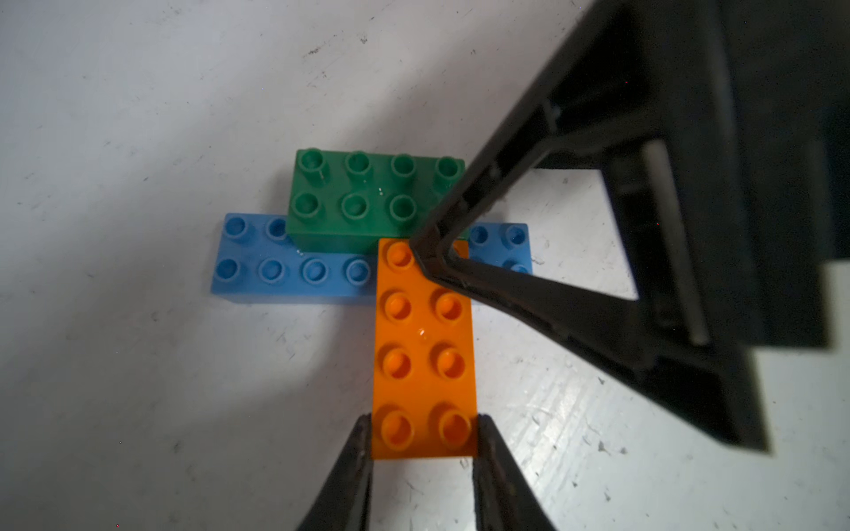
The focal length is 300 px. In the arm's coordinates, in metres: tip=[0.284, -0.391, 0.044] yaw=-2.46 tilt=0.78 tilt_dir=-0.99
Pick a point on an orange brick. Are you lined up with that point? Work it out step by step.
Orange brick: at (423, 350)
Spot straight below the gripper: (423, 428)
Gap right in the picture ≈ -0.001 m
Gap up in the picture ≈ 0.023 m
Picture right, in the arm's axes = (cos(yaw), sin(yaw)) = (cos(-2.46), sin(-2.46)) = (-0.777, -0.630)
Picture up, in the arm's axes = (-sin(yaw), cos(yaw)) = (0.630, -0.777)
Move = gap right × picture right + gap up × picture up = -0.001 × (-0.777, -0.630) + 0.023 × (0.630, -0.777) = (0.015, -0.017) m
Goal = tip + move = (0.284, -0.391) + (0.015, -0.017) = (0.299, -0.408) m
Distance to move = √(0.015² + (-0.017)²) = 0.023 m
Lined up (within 0.02 m)? 0.023 ≥ 0.02, so no
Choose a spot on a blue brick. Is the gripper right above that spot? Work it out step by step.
Blue brick: at (284, 271)
Spot straight below the gripper: (423, 428)
Gap right in the picture ≈ -0.050 m
Gap up in the picture ≈ 0.050 m
Picture right, in the arm's axes = (cos(yaw), sin(yaw)) = (cos(-2.46), sin(-2.46)) = (-0.777, -0.630)
Picture up, in the arm's axes = (-sin(yaw), cos(yaw)) = (0.630, -0.777)
Move = gap right × picture right + gap up × picture up = -0.050 × (-0.777, -0.630) + 0.050 × (0.630, -0.777) = (0.070, -0.007) m
Goal = tip + move = (0.284, -0.391) + (0.070, -0.007) = (0.354, -0.398) m
Distance to move = √(0.070² + (-0.007)²) = 0.070 m
Lined up (within 0.02 m)? 0.070 ≥ 0.02, so no
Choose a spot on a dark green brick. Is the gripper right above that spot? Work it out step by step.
Dark green brick: at (368, 198)
Spot straight below the gripper: (423, 428)
Gap right in the picture ≈ -0.020 m
Gap up in the picture ≈ 0.071 m
Picture right, in the arm's axes = (cos(yaw), sin(yaw)) = (cos(-2.46), sin(-2.46)) = (-0.777, -0.630)
Picture up, in the arm's axes = (-sin(yaw), cos(yaw)) = (0.630, -0.777)
Move = gap right × picture right + gap up × picture up = -0.020 × (-0.777, -0.630) + 0.071 × (0.630, -0.777) = (0.060, -0.043) m
Goal = tip + move = (0.284, -0.391) + (0.060, -0.043) = (0.344, -0.434) m
Distance to move = √(0.060² + (-0.043)²) = 0.074 m
Lined up (within 0.02 m)? 0.074 ≥ 0.02, so no
